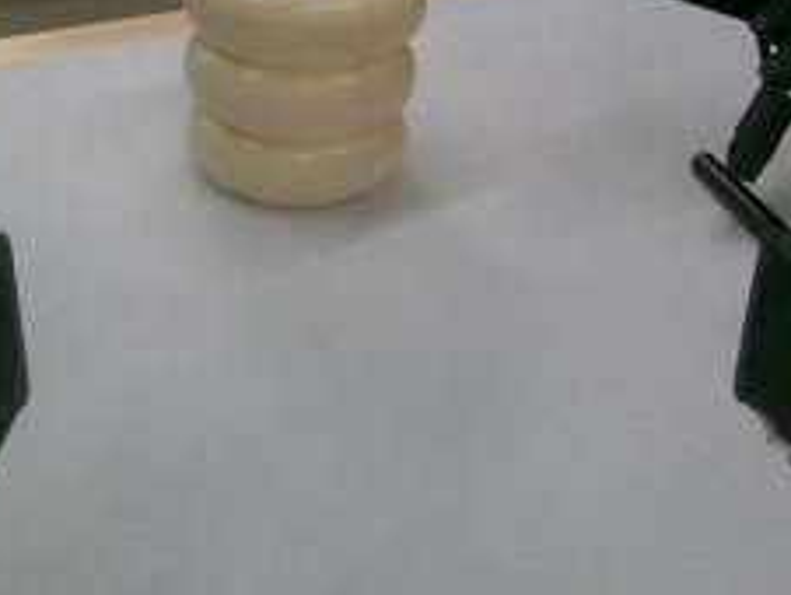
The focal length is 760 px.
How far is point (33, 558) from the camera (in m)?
0.190
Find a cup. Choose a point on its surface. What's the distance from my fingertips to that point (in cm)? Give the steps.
Where the fingertips would meet: at (370, 260), depth ≈ 11.4 cm
Cup: at (302, 68), depth ≈ 29.6 cm
Forward = object depth - fingertip depth = 29.6 - 11.4 = 18.2 cm
Right of the fingertips ≈ -1.1 cm
Down from the fingertips ≈ -6.3 cm
Distance = √(forward² + right² + down²) = √(18.2² + (-1.1)² + (-6.3)²) = 19.3 cm
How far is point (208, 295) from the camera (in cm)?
28.2
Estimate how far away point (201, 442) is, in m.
0.223
